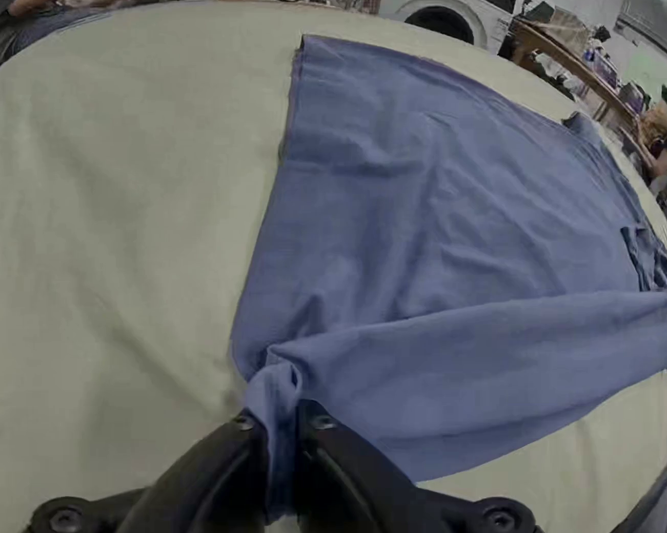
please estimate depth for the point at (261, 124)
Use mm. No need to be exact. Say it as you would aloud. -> One hundred ninety-six millimetres.
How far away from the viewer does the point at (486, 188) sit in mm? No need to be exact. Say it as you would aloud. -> Two hundred twenty millimetres.
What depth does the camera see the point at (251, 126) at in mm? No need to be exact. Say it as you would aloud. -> One hundred ninety-two millimetres.
